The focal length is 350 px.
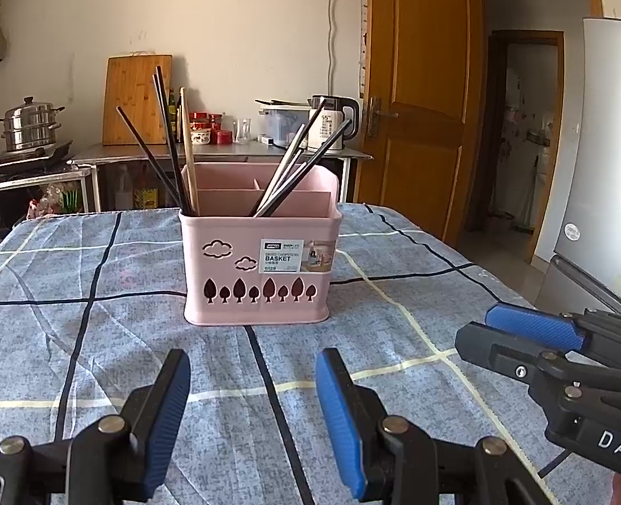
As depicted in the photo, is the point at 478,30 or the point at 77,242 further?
the point at 478,30

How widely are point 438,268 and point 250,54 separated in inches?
58.40

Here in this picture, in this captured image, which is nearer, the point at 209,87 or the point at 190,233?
the point at 190,233

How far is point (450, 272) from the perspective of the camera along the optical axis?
0.489 m

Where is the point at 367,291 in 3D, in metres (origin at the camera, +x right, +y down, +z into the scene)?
(0.069, 0.046, 0.414)

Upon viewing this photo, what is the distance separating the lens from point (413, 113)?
5.127 feet

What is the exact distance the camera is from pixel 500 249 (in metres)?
2.850

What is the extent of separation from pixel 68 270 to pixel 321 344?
0.331 meters

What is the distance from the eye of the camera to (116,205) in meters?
1.384

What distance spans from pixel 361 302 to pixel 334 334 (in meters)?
0.072

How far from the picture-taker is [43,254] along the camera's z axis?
39.8cm

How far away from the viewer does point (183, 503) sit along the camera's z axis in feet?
0.503

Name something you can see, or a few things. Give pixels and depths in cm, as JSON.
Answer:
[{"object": "pink basket", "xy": [260, 270], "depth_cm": 31.7}, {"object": "blue checked cloth", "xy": [30, 360], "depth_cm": 22.0}]

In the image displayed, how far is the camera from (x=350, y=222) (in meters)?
0.638

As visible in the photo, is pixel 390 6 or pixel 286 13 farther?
pixel 286 13

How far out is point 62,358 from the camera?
23.4 centimetres

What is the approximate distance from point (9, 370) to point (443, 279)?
522mm

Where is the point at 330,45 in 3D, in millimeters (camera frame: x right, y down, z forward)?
(151, -1098, 1625)
